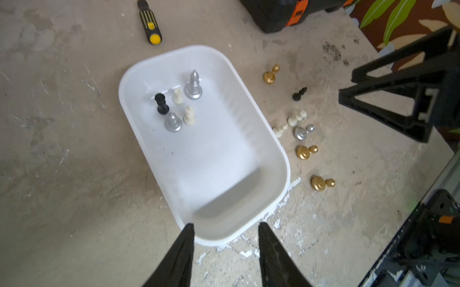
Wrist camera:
the yellow-tipped black screwdriver vertical alignment error from the gripper axis, hand camera (centimetres; positive means up):
14
L/R of the silver pawn at column 194, row 91 w.r.t. gripper:
left
gripper advance needed to reach the silver pawn at column 194, row 91 (centimetres):
22
the yellow-tipped black screwdriver ahead of fingertips along the approach axis (centimetres):
29
the yellow-tipped black screwdriver horizontal offset from tool tip (centimetres; use signs: + is right):
-14
